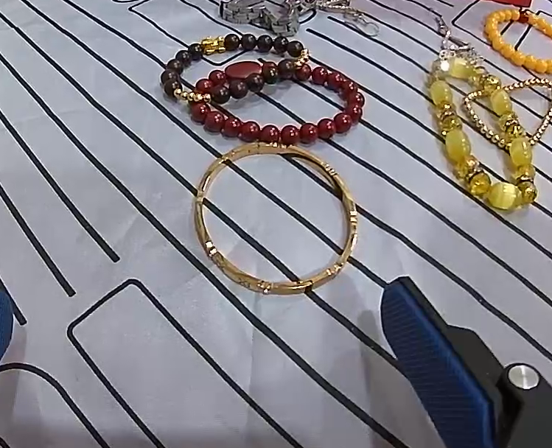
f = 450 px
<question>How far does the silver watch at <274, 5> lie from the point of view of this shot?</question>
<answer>Looks like 0.230 m.</answer>
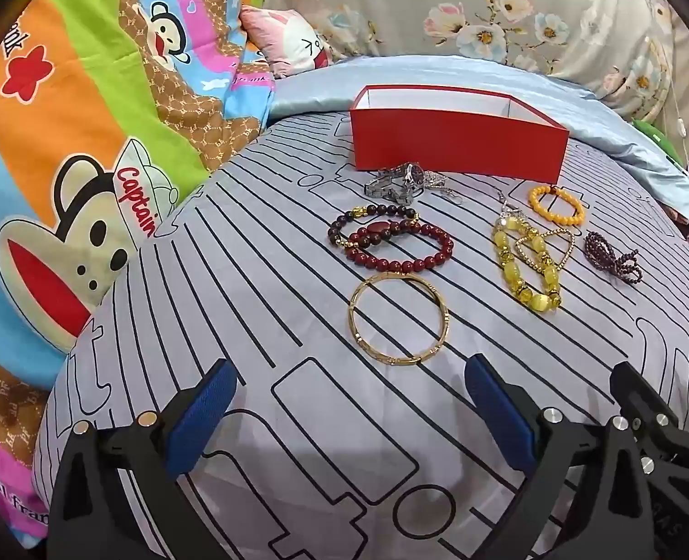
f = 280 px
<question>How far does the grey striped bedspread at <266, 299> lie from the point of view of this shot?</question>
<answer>Looks like 0.170 m.</answer>
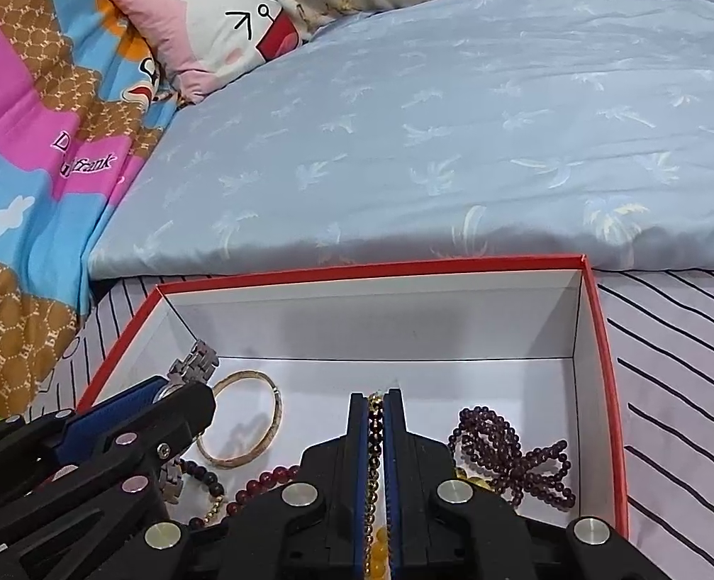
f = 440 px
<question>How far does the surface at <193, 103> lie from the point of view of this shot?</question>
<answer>Looks like 0.734 m.</answer>
